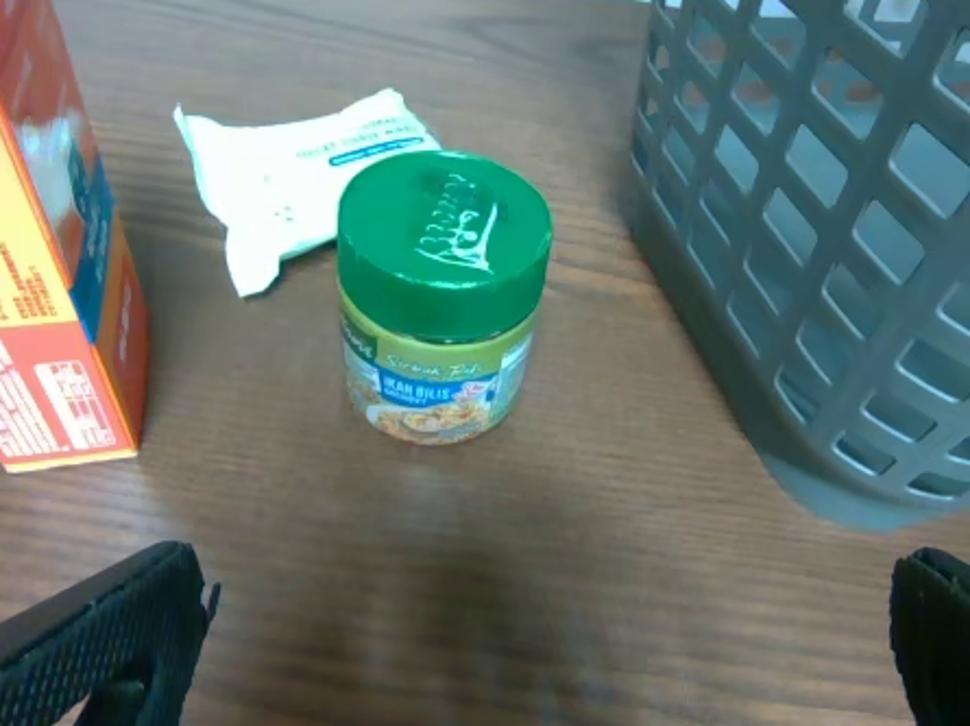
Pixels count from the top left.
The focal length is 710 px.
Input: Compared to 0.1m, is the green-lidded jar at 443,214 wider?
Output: no
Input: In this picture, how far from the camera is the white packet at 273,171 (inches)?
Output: 11.3in
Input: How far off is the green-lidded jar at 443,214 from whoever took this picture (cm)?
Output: 21.4cm
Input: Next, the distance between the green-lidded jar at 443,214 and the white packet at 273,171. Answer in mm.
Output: 113mm
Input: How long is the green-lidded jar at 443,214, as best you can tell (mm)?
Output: 100mm
